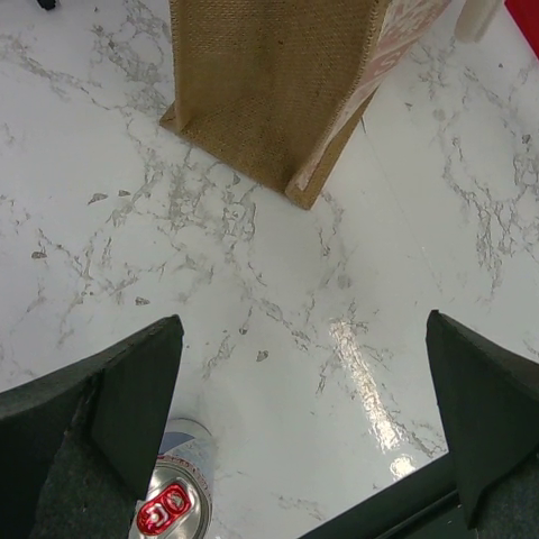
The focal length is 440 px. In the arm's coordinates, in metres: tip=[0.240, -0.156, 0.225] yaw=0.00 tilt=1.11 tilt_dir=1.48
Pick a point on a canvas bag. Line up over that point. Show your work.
Canvas bag: at (280, 78)
Spot straight below the gripper: (257, 353)
Offset right in the image ~ 0.004 m
Offset up in the image ~ 0.177 m
Image right, in the arm's axes = (cos(yaw), sin(yaw)) = (cos(0.00), sin(0.00)) = (1.000, 0.000)
Image up, in the arm's axes = (-sin(yaw), cos(yaw)) = (0.000, 1.000)
Move = offset right * image right + offset up * image up = 0.004 * (1.000, 0.000) + 0.177 * (0.000, 1.000) = (0.004, 0.177) m
New position = tip + move = (0.240, -0.156) + (0.004, 0.177) = (0.244, 0.021) m
Distance to move = sqrt(0.004**2 + 0.177**2) = 0.177 m
Lined up to begin with (within 0.02 m)? 0.177 >= 0.02, so no
